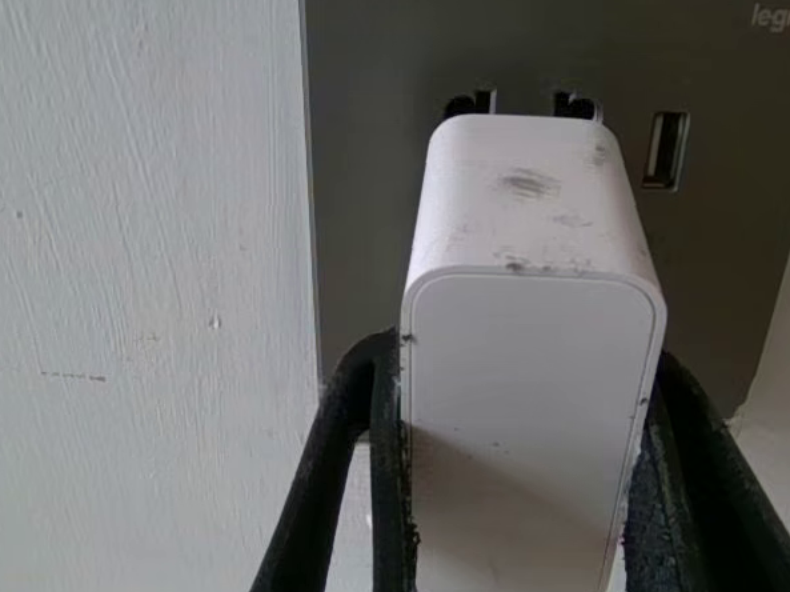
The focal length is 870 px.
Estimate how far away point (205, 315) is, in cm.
17.3
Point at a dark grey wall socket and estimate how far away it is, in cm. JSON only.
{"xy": [690, 55], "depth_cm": 14.0}
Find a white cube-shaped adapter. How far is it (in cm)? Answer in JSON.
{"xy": [548, 498], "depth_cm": 11.4}
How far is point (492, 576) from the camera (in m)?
0.12
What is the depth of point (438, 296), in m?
0.10
